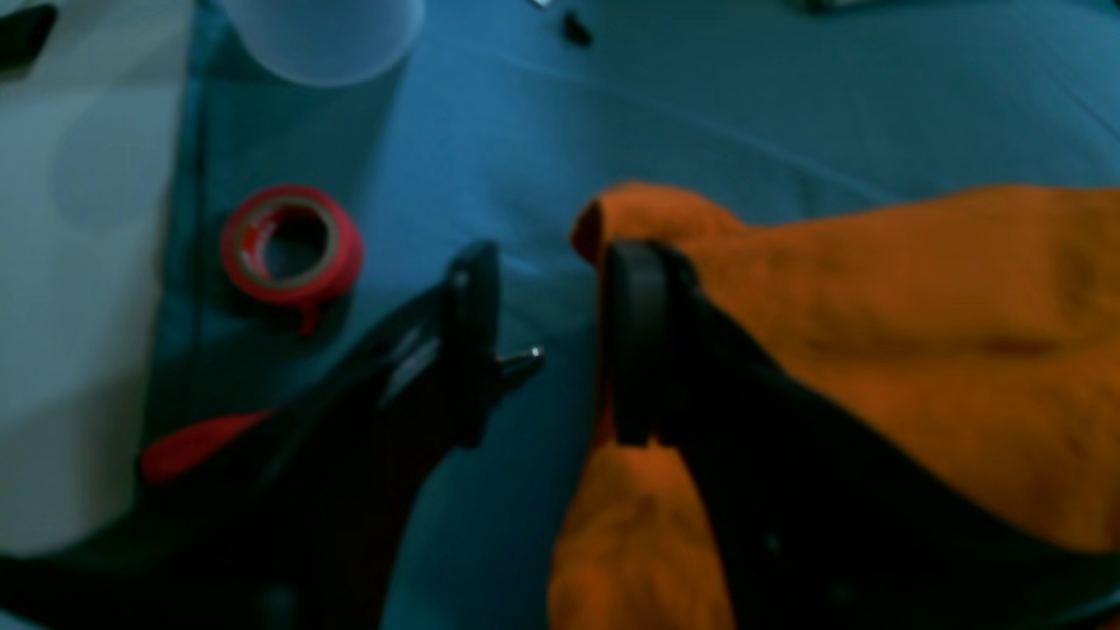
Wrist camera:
- Relative to the red tape roll, is steering to the right a move away from or toward it?
- Away from.
- Turning the camera which way, right or left, would fail to move the red tape roll toward the centre of the frame?
- Right.
- Would you be wrong to say the plastic cup is in neither the centre nor the right of the picture?
- No.
- For the longest reach from an image edge to the plastic cup, should the arm enter from the right or left edge?
- Right.
